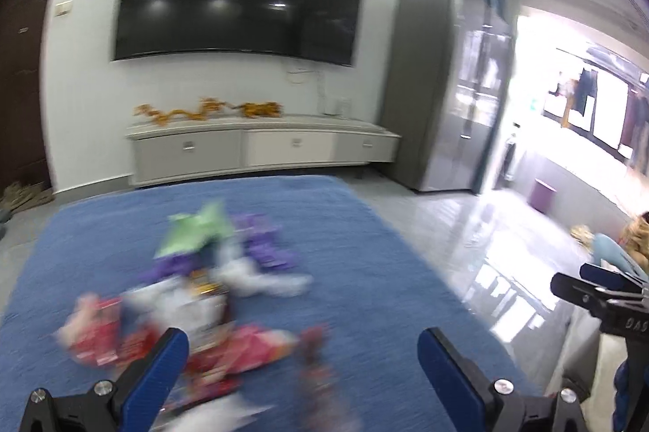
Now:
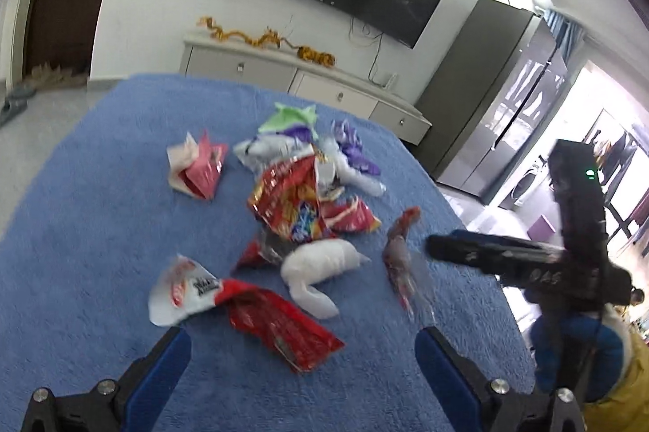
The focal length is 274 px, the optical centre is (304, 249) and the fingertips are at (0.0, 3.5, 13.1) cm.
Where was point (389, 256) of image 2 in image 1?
[300, 389]
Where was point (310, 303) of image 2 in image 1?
out of view
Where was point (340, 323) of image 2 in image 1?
out of view
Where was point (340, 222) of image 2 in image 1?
[232, 367]
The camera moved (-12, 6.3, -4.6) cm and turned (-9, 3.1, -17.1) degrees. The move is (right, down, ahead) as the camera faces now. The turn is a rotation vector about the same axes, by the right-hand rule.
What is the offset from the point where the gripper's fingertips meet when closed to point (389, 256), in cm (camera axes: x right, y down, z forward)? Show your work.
Match in image 1: (300, 389)
Lens distortion: noticeable, but triangulation still works here
Corrected for the turn = (300, 389) rotated by (9, -3.1, 17.1) degrees = (253, 331)
Parallax in x = 253 - 389 = -136 px
Pixels from centre = 253 - 304 = -51 px
Depth = (focal length * move right - pixels from centre * move ahead) / parallax = (274 * (-12) - (-51) * (-4.6)) / (-136) = (-3288 - 234.6) / (-136) = -3522.6 / (-136) = 25.9 cm
Right of the camera ~ 8.3 cm
Down from the camera ~ 0.7 cm
Offset = (right, down, depth) - fingertips = (8.3, 0.7, 25.9) - (0.0, 3.5, 13.1) = (8.3, -2.8, 12.8) cm
If I closed now, would that point be between the fingertips? no
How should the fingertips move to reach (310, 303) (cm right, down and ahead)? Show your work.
Match in image 1: out of view, so can't triangulate
Estimated depth ~ 18.1 cm
Right of the camera = (x - centre x) * depth / focal length = (310 - 304) * 18.1 / 274 = 0.4 cm
Down from the camera = (y - centre y) * depth / focal length = (303 - 249) * 18.1 / 274 = 3.6 cm
Offset = (right, down, depth) - fingertips = (0.4, 3.6, 18.1) - (0.0, 3.5, 13.1) = (0.4, 0.1, 5.0) cm
If I closed now, would that point be between the fingertips? no
